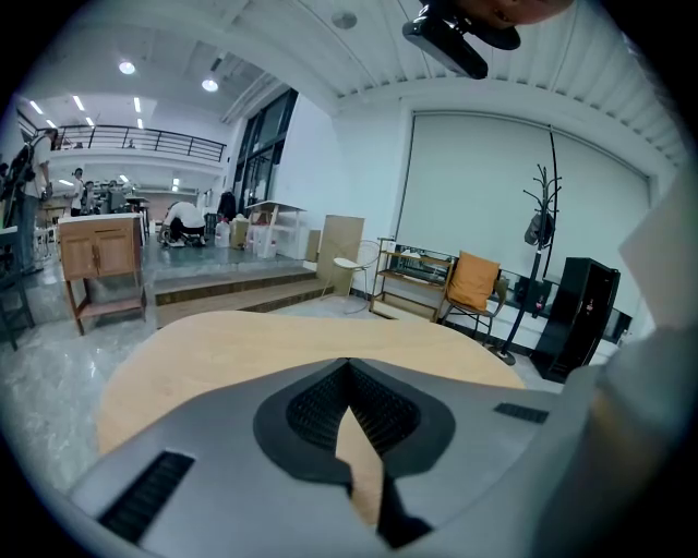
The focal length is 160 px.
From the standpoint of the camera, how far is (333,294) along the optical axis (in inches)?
83.33

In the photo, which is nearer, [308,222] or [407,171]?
[407,171]

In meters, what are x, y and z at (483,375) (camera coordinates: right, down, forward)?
(0.389, 0.278, 0.347)

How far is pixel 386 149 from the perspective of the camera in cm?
171.0

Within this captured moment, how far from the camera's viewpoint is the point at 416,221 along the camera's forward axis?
1856 mm

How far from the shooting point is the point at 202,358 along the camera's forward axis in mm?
266

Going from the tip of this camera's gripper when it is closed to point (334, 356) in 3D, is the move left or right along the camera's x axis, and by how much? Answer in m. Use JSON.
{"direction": "left", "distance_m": 0.039}

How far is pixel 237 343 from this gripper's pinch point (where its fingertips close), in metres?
0.377

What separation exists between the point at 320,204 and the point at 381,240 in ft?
4.285

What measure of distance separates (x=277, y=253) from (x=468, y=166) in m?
3.046

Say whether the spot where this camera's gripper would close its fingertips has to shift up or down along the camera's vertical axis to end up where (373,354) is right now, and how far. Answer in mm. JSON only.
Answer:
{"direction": "down", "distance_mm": 147}

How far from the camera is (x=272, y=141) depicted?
3344mm

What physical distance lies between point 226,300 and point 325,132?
110.71 inches

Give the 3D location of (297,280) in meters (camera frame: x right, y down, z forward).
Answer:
(-0.636, 0.033, 2.048)

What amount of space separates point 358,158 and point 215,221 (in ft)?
17.626

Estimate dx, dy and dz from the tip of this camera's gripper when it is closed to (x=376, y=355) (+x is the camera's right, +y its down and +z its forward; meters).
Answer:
(0.069, 0.149, 0.291)

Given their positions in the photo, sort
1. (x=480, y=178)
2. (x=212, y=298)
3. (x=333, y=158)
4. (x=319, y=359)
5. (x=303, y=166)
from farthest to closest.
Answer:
(x=303, y=166) → (x=333, y=158) → (x=480, y=178) → (x=212, y=298) → (x=319, y=359)

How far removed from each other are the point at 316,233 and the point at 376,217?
0.963m

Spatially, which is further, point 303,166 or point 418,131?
point 303,166

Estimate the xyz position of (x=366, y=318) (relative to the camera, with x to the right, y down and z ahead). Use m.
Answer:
(0.199, 0.407, 1.601)

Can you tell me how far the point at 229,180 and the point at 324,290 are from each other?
5.788 meters

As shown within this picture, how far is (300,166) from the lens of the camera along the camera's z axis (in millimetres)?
2510

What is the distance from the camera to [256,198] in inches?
153.34

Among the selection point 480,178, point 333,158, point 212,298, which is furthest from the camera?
point 333,158

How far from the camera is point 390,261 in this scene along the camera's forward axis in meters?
2.143

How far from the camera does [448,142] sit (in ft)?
4.809
